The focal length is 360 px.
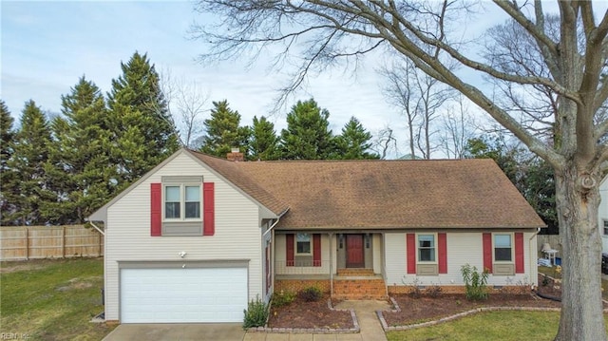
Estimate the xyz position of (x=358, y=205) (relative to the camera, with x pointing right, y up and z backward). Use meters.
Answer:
(2.32, -1.49, -15.41)

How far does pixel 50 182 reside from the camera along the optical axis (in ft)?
79.0

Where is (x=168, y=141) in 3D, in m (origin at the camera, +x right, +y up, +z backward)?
(-9.87, 2.15, -26.48)

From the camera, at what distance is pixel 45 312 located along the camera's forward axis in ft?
40.7

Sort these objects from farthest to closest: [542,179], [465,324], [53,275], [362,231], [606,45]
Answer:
[542,179], [53,275], [362,231], [465,324], [606,45]

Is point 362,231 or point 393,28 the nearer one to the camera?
point 393,28

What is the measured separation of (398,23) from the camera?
763 centimetres

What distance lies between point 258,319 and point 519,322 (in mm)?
7803

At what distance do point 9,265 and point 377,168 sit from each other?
2055 centimetres

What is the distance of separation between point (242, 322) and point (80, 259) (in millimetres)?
14829

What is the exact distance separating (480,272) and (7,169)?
2835 cm

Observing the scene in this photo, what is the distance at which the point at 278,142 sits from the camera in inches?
1158

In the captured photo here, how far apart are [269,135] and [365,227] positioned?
53.4 ft

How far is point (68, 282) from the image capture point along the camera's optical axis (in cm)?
1619

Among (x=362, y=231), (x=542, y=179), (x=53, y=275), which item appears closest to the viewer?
(x=362, y=231)

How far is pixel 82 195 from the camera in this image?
23.0 metres

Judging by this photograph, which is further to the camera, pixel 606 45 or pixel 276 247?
pixel 276 247

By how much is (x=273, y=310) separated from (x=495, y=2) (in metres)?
10.7

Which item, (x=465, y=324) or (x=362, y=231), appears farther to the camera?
(x=362, y=231)

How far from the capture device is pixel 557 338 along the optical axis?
8.09 m

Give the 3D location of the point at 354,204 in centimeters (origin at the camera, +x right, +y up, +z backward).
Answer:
(216, -146, -1548)

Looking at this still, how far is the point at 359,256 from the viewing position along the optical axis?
626 inches

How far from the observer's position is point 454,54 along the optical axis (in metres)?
7.28
